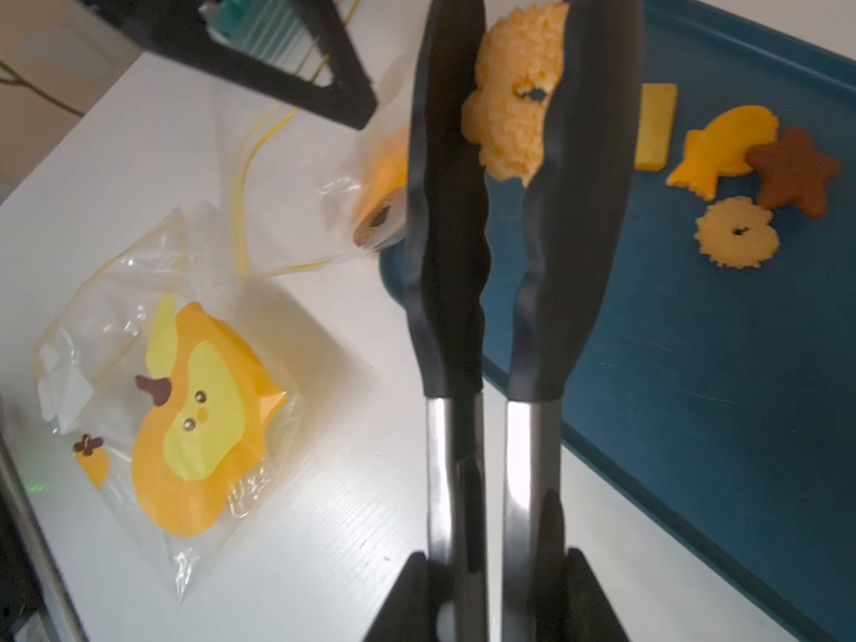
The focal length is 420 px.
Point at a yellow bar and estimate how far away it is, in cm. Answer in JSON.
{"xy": [656, 125], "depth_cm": 26.1}
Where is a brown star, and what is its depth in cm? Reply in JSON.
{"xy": [792, 171], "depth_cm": 22.9}
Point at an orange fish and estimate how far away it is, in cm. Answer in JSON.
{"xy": [725, 145], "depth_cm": 24.5}
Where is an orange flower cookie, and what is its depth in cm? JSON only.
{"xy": [518, 97], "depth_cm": 8.2}
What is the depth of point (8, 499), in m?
0.318
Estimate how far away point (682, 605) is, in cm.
21.4
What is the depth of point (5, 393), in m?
0.344
